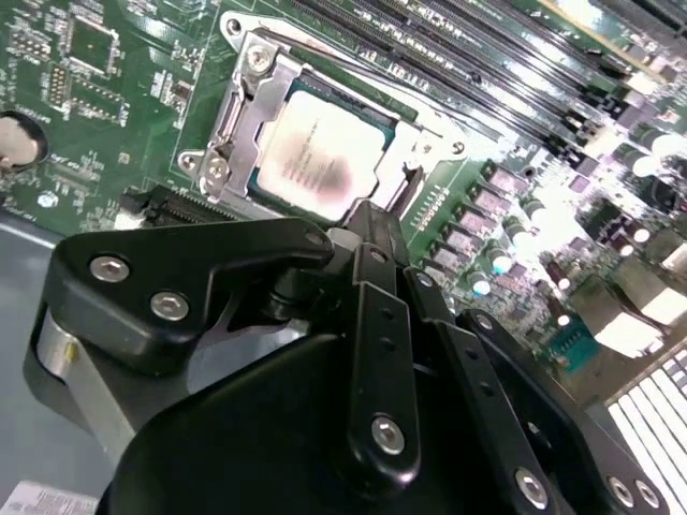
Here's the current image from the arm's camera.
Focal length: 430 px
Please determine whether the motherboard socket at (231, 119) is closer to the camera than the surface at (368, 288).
no
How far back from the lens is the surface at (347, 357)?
approximately 7.8 cm
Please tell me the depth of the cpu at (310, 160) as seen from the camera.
approximately 16.6 cm
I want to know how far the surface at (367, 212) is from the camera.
approximately 14.6 cm
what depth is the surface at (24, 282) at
approximately 17.3 cm
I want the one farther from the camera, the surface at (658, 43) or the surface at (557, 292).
the surface at (557, 292)
